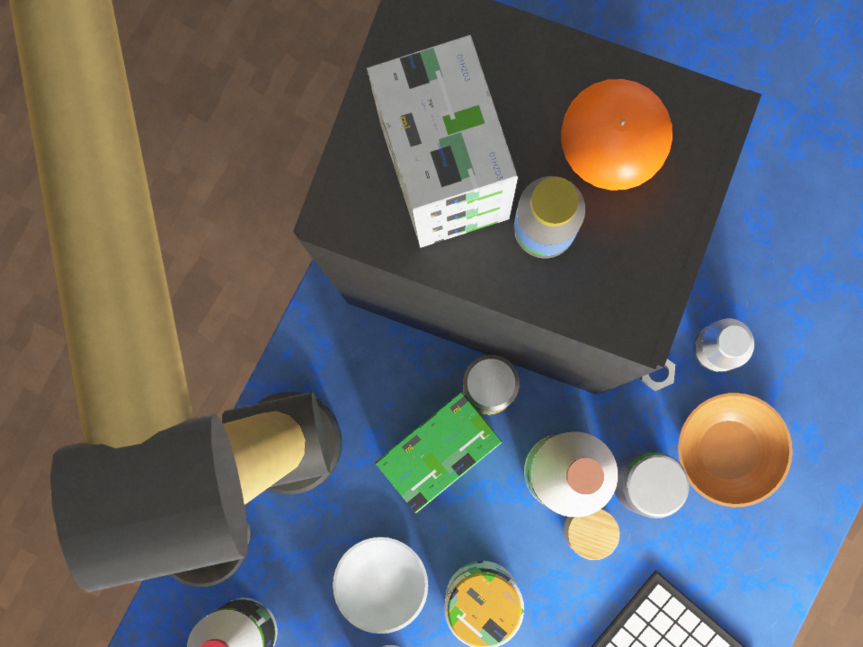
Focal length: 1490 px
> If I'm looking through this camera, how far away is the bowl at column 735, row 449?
approximately 151cm
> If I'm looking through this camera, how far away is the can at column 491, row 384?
approximately 139cm
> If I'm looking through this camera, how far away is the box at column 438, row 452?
approximately 135cm
